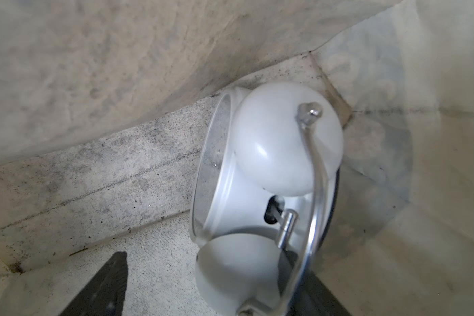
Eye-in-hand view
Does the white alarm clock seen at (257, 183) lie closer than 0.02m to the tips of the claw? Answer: No
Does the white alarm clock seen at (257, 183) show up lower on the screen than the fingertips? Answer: No
